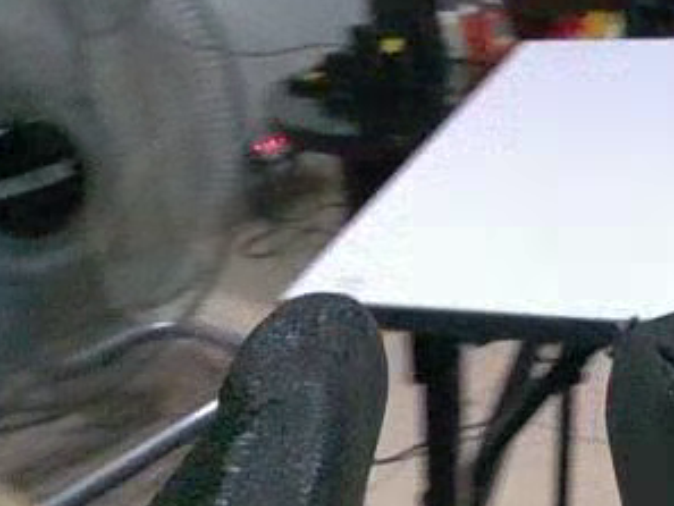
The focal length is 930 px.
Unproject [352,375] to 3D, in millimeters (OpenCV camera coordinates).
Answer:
(1, 11, 81)

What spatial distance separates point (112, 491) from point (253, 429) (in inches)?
29.66

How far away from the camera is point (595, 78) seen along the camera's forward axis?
83.9cm

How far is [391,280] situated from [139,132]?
35.1 cm

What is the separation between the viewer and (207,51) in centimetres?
81.5

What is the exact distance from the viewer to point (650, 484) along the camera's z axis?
8.2cm

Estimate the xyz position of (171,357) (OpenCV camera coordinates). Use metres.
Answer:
(-0.164, 0.105, 0.945)

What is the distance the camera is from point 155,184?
801mm

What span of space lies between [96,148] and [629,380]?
2.309 ft

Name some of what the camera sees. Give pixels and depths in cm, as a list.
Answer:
- standing fan [5, 175]: 70.3 cm

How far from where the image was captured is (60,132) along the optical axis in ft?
2.391

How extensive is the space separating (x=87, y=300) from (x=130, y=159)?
12.4 centimetres

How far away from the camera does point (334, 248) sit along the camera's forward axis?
0.561 metres

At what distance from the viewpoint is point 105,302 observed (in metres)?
0.811

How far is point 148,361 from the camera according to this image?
0.940 meters
